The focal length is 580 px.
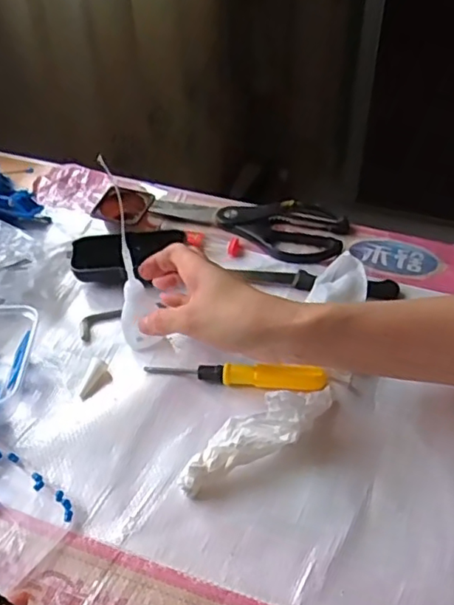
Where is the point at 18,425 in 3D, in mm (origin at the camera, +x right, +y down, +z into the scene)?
(-163, 99, 446)

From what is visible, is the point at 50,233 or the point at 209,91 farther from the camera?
the point at 209,91

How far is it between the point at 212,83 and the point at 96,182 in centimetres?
123.4

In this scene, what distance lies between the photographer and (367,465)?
1.323 feet

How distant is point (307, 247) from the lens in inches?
23.09

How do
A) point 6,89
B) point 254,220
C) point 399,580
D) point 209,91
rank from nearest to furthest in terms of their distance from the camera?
1. point 399,580
2. point 254,220
3. point 6,89
4. point 209,91

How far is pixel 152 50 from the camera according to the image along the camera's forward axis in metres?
1.500

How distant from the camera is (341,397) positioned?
1.490 ft

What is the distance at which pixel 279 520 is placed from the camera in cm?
37.7

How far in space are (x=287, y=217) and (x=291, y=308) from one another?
24.4 cm

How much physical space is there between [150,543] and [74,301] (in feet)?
0.869

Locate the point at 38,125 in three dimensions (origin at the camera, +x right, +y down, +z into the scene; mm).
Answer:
(-361, -325, 1177)

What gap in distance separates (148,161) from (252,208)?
927mm

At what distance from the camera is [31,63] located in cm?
113.0

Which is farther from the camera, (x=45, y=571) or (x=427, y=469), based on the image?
(x=427, y=469)

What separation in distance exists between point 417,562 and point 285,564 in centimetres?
8.4

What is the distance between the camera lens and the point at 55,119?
120.0cm

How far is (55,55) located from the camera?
115.4 cm

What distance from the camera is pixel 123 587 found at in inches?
13.63

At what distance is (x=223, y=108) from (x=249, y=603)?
1.785 m

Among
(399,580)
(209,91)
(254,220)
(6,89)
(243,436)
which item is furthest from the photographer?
(209,91)

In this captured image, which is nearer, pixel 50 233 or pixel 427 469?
pixel 427 469

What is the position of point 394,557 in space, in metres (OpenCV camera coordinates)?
(0.108, 0.166, 0.352)
